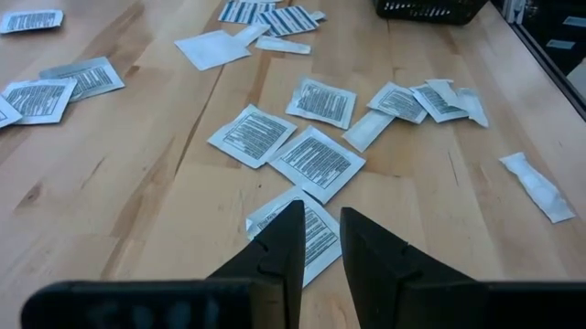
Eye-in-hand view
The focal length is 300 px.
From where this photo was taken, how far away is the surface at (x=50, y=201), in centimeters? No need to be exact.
19
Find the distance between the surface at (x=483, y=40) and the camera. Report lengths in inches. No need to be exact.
15
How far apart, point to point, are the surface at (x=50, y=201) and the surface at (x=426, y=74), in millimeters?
346
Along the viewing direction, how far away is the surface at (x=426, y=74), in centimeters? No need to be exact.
32
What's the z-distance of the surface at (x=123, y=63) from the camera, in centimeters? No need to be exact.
29
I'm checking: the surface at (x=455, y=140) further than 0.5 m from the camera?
No.
